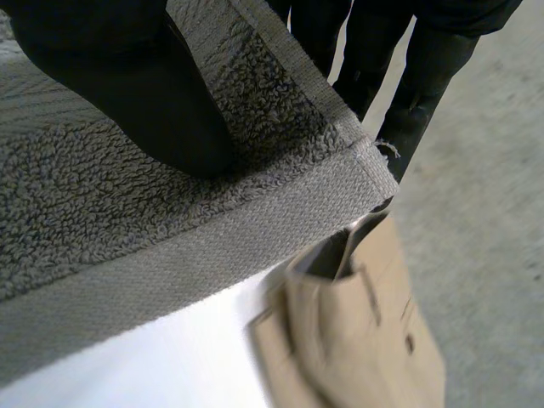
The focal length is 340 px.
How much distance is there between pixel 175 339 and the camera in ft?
0.627

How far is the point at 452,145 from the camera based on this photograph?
0.542m

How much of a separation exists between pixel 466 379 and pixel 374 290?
1.843 feet

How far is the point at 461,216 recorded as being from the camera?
0.563 m

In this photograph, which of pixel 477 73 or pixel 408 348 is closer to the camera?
pixel 408 348

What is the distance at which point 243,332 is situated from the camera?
0.777ft

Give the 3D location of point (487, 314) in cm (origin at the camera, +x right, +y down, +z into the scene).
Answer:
(38.4, 19.8, 58.3)

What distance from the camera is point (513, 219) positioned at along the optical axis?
53.0 centimetres

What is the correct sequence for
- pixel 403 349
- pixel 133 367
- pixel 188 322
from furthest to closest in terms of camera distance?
pixel 403 349
pixel 188 322
pixel 133 367

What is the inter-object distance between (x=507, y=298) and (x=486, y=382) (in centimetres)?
17.8

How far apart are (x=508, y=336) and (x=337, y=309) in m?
0.552

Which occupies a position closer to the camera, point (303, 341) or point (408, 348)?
point (303, 341)

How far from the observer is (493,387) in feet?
1.999

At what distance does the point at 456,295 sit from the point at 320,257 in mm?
419

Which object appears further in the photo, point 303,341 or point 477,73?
point 477,73

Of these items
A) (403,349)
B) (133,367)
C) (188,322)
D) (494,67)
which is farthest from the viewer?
(494,67)

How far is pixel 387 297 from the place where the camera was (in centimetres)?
26.4

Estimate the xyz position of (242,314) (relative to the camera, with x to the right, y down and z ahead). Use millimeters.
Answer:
(-19, 82, 242)

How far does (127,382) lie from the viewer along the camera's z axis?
0.162 metres

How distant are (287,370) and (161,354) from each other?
9.2 centimetres

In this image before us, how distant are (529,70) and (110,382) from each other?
61.4 centimetres

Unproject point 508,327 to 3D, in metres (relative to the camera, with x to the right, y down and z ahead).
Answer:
(0.414, 0.218, 0.572)

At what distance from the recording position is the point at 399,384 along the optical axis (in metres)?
0.235
